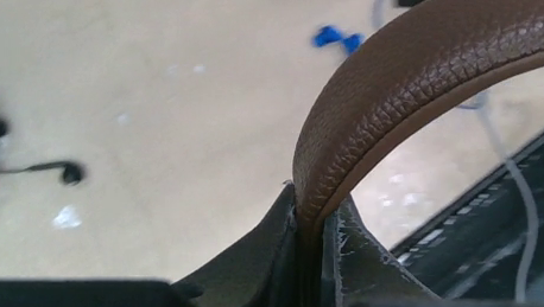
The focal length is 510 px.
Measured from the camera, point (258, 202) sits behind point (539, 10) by 14.1 inches.
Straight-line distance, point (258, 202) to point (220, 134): 2.6 inches.
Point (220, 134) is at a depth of 17.3 inches.
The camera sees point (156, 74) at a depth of 16.8 inches.
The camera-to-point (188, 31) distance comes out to 16.9 inches.
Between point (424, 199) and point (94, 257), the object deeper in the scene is point (424, 199).
